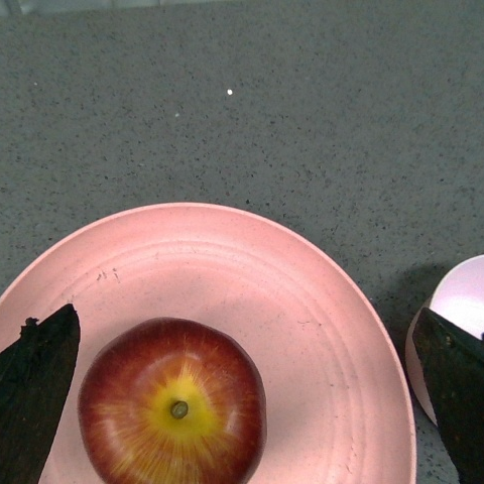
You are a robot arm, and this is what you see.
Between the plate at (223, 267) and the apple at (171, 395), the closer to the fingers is the apple.
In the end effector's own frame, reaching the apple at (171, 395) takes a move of 2.3 cm to the left, 5.6 cm down and 2.3 cm forward.
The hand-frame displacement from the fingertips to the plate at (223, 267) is 0.1 cm to the right, 6.7 cm down and 12.8 cm forward.
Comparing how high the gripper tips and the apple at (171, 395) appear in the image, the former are higher.
